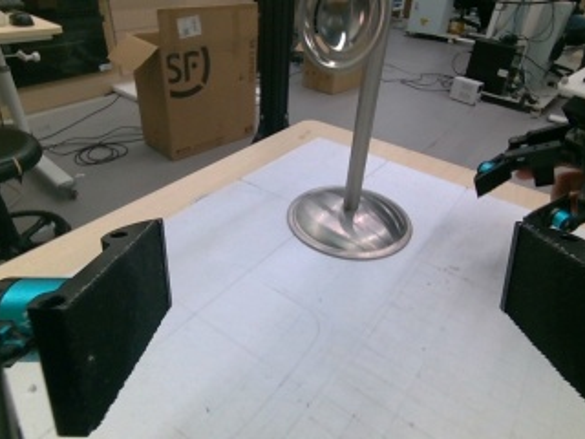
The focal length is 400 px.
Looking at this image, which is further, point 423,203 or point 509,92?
point 509,92

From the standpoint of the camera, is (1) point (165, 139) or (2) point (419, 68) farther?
(2) point (419, 68)

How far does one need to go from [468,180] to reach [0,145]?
1083 millimetres

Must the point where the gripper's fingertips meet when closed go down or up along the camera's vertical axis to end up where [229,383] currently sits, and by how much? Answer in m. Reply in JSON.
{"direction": "down", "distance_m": 0.114}

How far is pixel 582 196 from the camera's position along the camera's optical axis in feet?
1.065

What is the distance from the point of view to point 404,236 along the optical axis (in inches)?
17.72

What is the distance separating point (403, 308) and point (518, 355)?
0.329ft

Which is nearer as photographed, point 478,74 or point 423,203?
point 423,203

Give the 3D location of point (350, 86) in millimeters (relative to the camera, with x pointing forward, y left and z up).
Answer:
(2855, -416, 956)

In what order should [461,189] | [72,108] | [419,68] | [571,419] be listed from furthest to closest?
[419,68] > [72,108] > [461,189] > [571,419]

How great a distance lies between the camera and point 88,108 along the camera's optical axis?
7.573ft

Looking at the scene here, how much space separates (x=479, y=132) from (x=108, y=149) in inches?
80.80

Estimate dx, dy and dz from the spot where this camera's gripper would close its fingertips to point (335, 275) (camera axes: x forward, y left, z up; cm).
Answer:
(28.4, -3.2, -4.8)

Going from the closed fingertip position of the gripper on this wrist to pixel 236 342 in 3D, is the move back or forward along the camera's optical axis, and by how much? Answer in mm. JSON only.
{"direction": "forward", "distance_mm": 210}

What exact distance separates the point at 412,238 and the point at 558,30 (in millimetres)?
3151

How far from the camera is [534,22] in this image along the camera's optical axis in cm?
272.9

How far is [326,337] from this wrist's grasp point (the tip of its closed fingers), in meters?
0.239

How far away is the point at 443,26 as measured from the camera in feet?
13.317

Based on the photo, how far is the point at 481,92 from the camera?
2827 mm

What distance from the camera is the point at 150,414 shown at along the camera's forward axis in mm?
272

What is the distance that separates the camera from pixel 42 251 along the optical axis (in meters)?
0.406

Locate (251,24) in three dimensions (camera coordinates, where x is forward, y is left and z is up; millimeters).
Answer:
(1800, 186, 885)

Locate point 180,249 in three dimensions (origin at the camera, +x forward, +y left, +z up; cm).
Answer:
(41.4, 11.7, -3.1)

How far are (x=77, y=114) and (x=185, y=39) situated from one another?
1.004 meters

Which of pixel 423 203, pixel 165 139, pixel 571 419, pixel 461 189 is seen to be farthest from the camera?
pixel 165 139

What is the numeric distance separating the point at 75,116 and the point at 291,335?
7.615ft

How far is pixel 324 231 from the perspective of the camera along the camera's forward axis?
0.447m
